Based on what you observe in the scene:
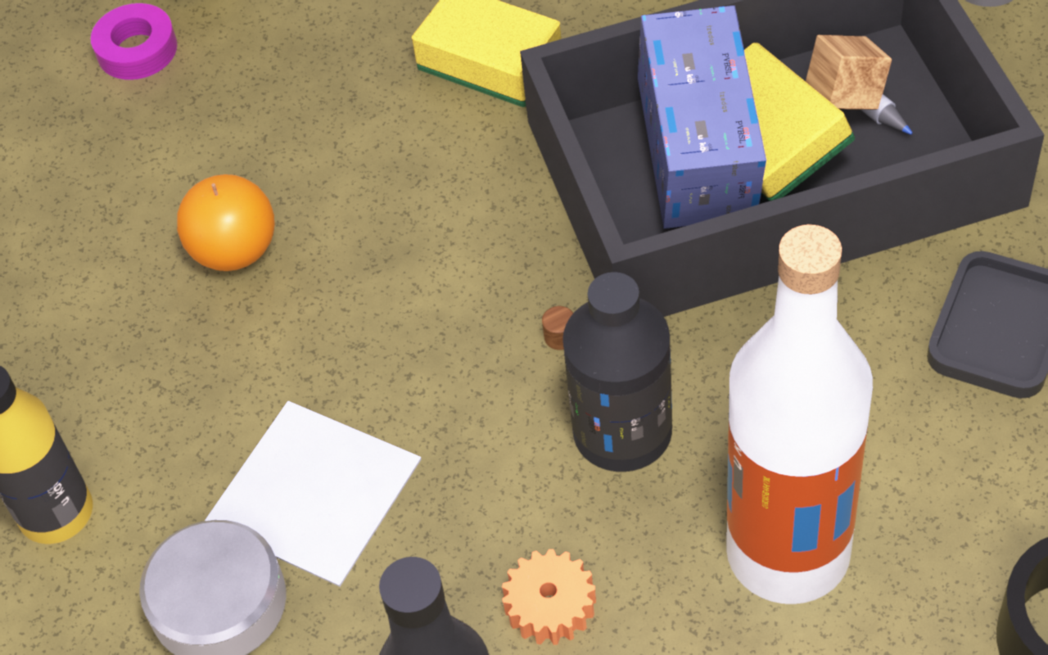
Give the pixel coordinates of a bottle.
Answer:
(797, 432)

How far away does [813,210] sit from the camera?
1.224 m

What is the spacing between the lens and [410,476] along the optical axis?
47.67 inches

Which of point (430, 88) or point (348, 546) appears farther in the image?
point (430, 88)

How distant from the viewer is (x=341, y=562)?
1.175 m

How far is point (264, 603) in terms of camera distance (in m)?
1.128

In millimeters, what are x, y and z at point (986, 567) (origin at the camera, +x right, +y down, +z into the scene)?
(280, 146, 1141)

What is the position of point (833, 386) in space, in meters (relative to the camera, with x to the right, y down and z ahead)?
(0.160, 0.030, 0.972)

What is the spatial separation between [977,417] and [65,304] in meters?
0.624

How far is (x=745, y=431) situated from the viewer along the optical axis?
3.307 ft

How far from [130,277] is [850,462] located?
1.820 ft

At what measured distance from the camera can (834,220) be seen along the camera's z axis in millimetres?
1241

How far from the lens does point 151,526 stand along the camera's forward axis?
3.952 ft

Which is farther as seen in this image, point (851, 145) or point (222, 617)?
point (851, 145)

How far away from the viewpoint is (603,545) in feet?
3.840

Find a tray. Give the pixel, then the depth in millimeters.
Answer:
[994,326], 1239 millimeters

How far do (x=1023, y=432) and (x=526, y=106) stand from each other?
16.64 inches

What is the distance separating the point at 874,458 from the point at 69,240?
1.926 ft

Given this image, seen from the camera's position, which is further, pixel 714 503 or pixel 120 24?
pixel 120 24
